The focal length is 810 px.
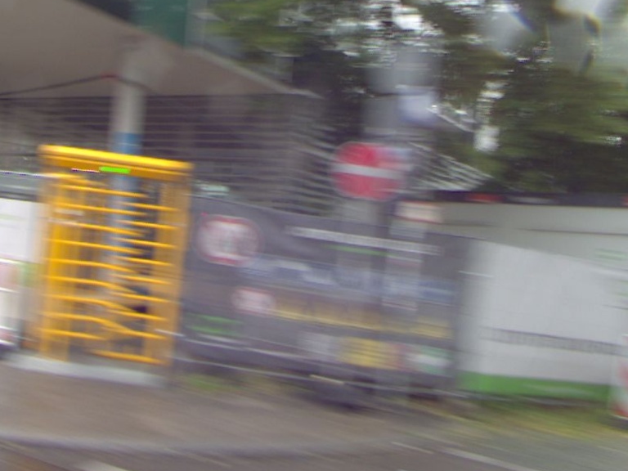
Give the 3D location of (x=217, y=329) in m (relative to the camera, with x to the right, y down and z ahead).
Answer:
(-1.11, 1.03, 9.12)

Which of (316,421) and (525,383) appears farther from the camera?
(525,383)

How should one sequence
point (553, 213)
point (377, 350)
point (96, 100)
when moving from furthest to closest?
point (96, 100) > point (553, 213) > point (377, 350)

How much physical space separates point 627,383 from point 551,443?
9.00 ft

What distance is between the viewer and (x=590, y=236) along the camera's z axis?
1314 cm

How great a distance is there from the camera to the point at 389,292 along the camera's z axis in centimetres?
951

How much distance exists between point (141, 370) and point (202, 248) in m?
1.49

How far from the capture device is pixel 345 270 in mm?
9361

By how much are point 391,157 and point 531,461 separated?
10.8 feet

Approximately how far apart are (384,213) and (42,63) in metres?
8.02

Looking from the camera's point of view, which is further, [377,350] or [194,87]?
[194,87]

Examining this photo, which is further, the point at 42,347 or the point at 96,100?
the point at 96,100

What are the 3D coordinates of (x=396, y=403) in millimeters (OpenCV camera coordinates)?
(926, 1861, 9346)

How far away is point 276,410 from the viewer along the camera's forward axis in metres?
8.21

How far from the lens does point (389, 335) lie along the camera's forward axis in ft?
31.3

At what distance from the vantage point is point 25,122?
22.9 m

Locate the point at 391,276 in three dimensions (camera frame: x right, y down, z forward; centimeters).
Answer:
(88, 47, 953)

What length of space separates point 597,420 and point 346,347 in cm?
359

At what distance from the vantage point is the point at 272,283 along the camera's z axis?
9.24 m

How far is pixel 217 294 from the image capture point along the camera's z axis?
29.9 feet

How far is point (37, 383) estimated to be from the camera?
7.54 metres

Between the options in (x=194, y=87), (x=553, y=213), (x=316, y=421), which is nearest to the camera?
(x=316, y=421)

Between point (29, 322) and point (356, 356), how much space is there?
3792 mm
